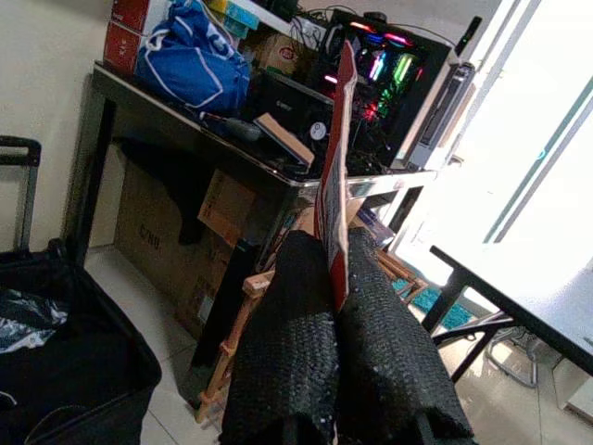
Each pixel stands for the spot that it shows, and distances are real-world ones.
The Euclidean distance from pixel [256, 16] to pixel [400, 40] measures 437 mm.
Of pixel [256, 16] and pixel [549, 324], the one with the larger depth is pixel [256, 16].
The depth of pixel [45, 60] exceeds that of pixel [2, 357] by 221 mm.
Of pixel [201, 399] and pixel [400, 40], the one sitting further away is pixel [400, 40].
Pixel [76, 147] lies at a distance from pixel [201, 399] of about 780 mm.
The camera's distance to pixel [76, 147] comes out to 1082 mm.
